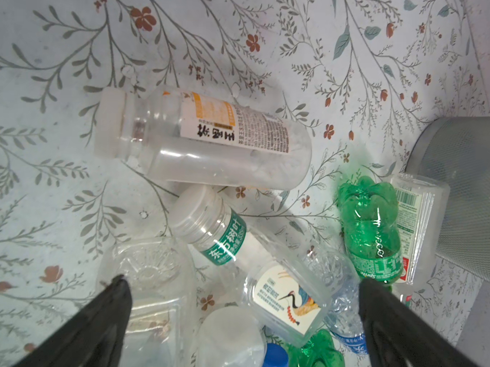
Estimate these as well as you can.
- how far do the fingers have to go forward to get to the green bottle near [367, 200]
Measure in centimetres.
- 15.0 cm
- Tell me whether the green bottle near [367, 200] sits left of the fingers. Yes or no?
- No
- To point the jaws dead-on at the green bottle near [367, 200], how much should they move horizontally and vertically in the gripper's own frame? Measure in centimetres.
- Right 13.3 cm, down 7.1 cm
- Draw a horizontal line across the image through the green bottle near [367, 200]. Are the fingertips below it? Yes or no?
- Yes
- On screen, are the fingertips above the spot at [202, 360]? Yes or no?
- Yes
